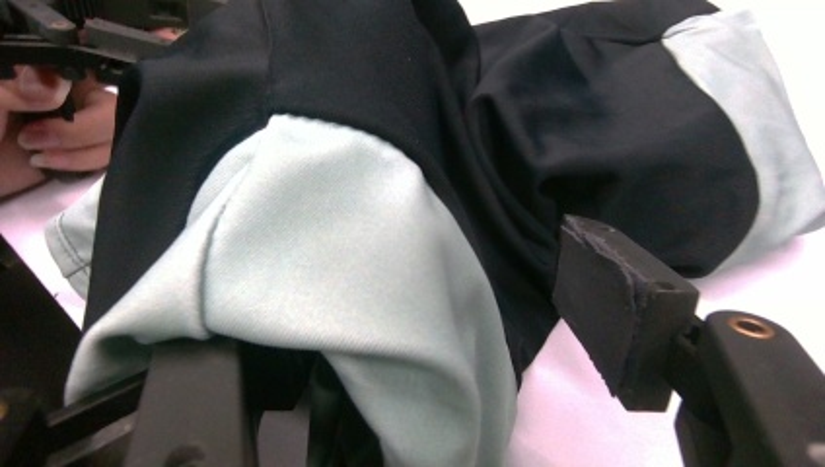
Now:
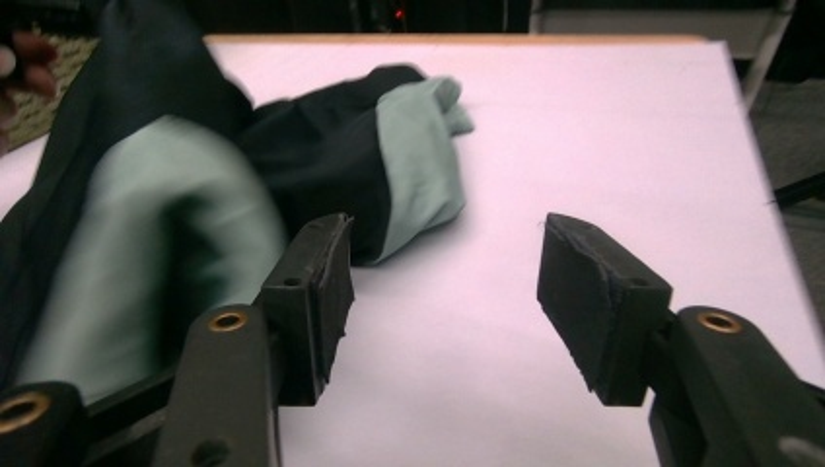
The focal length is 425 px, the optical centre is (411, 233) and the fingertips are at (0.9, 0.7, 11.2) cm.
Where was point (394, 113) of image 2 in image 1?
[707, 56]
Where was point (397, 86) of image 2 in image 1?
[691, 17]
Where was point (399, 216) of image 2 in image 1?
[763, 225]
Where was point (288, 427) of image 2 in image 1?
out of view
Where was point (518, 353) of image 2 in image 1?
out of view
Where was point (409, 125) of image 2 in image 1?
[740, 77]
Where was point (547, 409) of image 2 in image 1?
out of view
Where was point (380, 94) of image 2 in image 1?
[668, 26]
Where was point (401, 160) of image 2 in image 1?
[752, 133]
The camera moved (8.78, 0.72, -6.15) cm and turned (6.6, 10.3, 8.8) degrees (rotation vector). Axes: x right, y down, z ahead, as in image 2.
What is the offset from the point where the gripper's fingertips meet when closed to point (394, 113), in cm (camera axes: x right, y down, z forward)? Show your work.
Match in image 1: (707, 56)
Lens distortion: small
Corrected for the turn = (707, 56) rotated by (-6.6, -10.3, -8.8) degrees = (574, 93)
Parallax in x = 574 - 394 = 180 px
Pixels from centre = 574 - 411 = 163 px
Depth = (focal length * move right - pixels from centre * move ahead) / parallax = (425 * 8.78 - 163 * (-6.15)) / 180 = (3731.5 - (-1002.45)) / 180 = 4733.95 / 180 = 26.3 cm
Right of the camera = (x - centre x) * depth / focal length = (394 - 411) * 26.3 / 425 = -1.1 cm
Down from the camera = (y - centre y) * depth / focal length = (113 - 233) * 26.3 / 425 = -7.4 cm
Offset = (right, down, depth) - fingertips = (-1.1, -7.4, 26.3) - (0.9, 0.7, 11.2) = (-2.0, -8.1, 15.1) cm
Between the fingers? no
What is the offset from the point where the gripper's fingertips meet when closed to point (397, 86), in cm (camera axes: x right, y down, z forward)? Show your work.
Match in image 1: (691, 17)
Lens distortion: small
Corrected for the turn = (691, 17) rotated by (-6.6, -10.3, -8.8) degrees = (555, 61)
Parallax in x = 555 - 397 = 158 px
Pixels from centre = 555 - 411 = 144 px
Depth = (focal length * move right - pixels from centre * move ahead) / parallax = (425 * 8.78 - 144 * (-6.15)) / 158 = (3731.5 - (-885.6)) / 158 = 4617.1 / 158 = 29.2 cm
Right of the camera = (x - centre x) * depth / focal length = (397 - 411) * 29.2 / 425 = -1.0 cm
Down from the camera = (y - centre y) * depth / focal length = (86 - 233) * 29.2 / 425 = -10.1 cm
Offset = (right, down, depth) - fingertips = (-1.0, -10.1, 29.2) - (0.9, 0.7, 11.2) = (-1.9, -10.8, 18.0) cm
Between the fingers? no
